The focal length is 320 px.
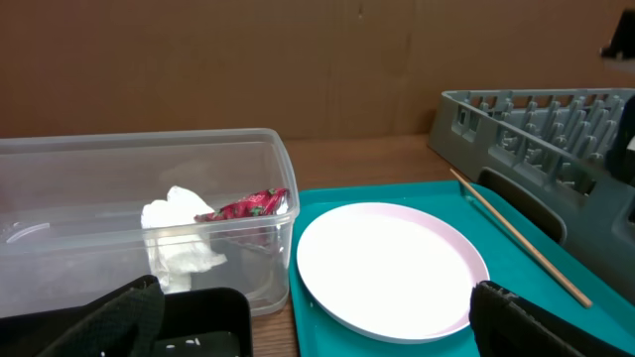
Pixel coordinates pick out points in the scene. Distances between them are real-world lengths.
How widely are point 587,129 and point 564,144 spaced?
75mm

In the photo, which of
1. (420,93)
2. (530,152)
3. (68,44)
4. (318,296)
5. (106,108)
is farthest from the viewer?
(420,93)

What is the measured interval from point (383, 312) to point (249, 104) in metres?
0.431

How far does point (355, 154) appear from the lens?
1.921ft

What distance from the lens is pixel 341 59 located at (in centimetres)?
57.1

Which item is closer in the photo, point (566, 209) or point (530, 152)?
point (566, 209)

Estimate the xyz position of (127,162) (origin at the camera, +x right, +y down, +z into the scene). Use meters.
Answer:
(-0.219, -0.020, 0.367)

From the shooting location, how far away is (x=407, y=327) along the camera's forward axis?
271 millimetres

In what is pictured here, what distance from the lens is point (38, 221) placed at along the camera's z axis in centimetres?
36.7

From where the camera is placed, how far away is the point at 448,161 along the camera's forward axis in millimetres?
563

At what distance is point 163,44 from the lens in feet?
1.661

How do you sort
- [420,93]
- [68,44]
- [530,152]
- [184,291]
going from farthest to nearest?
[420,93], [68,44], [530,152], [184,291]

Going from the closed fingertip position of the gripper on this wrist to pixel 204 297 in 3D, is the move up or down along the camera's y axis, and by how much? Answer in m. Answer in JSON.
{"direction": "down", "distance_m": 0.057}

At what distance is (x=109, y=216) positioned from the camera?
0.384 m

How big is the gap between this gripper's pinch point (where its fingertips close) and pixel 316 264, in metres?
0.233

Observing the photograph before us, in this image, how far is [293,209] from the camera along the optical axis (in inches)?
9.68

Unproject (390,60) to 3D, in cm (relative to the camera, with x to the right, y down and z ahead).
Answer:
(13.1, -21.9, 59.2)

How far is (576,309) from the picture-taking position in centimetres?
30.0

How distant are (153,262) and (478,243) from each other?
340 millimetres

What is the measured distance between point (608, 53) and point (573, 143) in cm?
36.1

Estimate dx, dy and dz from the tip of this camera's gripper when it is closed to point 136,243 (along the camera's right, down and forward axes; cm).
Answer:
(-12.2, 0.9, 12.0)

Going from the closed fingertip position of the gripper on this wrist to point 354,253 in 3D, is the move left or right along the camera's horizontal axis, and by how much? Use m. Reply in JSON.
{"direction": "right", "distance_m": 0.039}

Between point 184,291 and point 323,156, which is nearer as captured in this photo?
point 184,291

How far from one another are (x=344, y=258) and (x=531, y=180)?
27.3cm

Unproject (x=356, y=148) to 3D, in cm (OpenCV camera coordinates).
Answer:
(7.1, -5.9, 60.8)

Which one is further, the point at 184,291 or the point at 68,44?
the point at 68,44

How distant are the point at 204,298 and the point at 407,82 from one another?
53.2 cm
